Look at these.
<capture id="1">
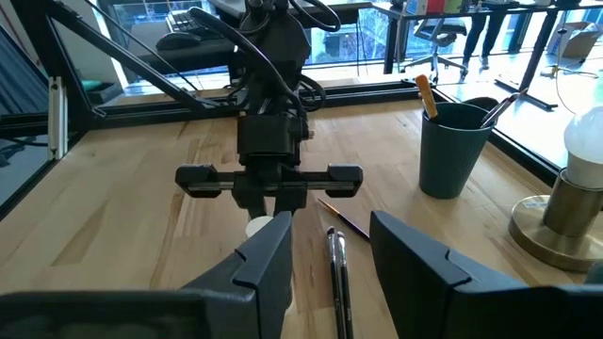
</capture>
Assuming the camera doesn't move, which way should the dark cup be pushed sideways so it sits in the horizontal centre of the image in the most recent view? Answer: left
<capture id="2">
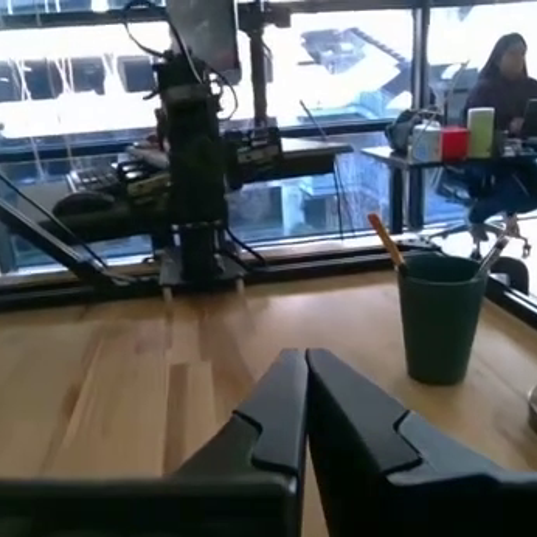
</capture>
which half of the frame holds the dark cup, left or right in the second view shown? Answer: right
